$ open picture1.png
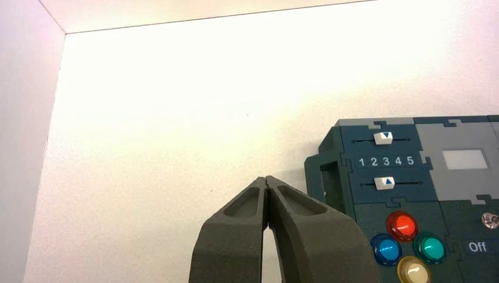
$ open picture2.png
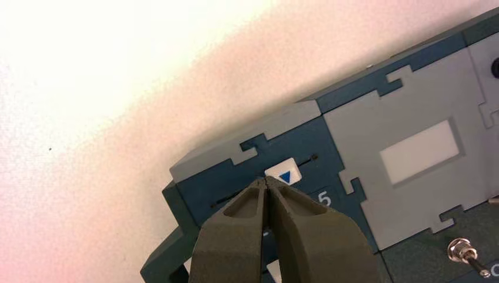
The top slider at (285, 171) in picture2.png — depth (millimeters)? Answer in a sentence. Seen from the camera, the top slider at (285, 171) in picture2.png lies at a depth of 157 mm.
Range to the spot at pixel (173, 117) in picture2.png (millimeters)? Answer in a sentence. From the lens, the spot at pixel (173, 117) in picture2.png is about 238 mm away.
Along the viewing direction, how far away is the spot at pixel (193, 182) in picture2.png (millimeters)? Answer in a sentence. Measured from the camera, the spot at pixel (193, 182) in picture2.png is 156 mm away.
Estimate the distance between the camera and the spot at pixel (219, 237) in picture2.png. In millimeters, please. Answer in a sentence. Relative to the camera, the spot at pixel (219, 237) in picture2.png sits at a depth of 75 mm.
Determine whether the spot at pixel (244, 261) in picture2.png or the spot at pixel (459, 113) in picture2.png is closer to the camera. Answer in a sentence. Of the two, the spot at pixel (244, 261) in picture2.png and the spot at pixel (459, 113) in picture2.png, the one nearest the camera is the spot at pixel (244, 261) in picture2.png.
